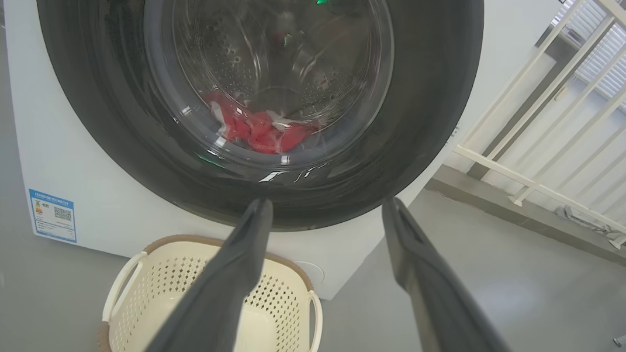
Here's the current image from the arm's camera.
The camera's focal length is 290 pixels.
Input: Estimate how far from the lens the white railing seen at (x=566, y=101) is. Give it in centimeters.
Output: roughly 130.1 cm
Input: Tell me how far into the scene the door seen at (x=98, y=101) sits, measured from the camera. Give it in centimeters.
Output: roughly 34.1 cm
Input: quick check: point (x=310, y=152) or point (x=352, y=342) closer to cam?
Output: point (x=310, y=152)
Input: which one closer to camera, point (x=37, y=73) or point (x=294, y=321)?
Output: point (x=37, y=73)
